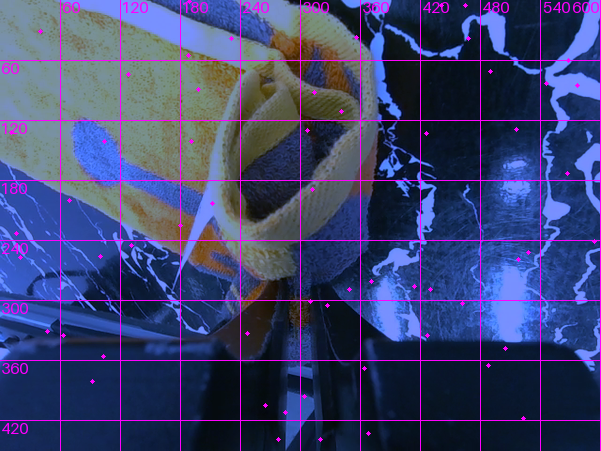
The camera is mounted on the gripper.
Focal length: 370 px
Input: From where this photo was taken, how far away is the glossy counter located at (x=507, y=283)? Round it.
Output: Around 5 inches
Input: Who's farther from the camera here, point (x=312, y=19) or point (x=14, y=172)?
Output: Point (x=14, y=172)
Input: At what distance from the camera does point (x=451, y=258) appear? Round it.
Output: Around 6 inches
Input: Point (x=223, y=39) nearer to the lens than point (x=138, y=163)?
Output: Yes
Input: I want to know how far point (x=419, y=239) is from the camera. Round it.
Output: Around 6 inches
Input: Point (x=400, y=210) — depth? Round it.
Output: Around 5 inches
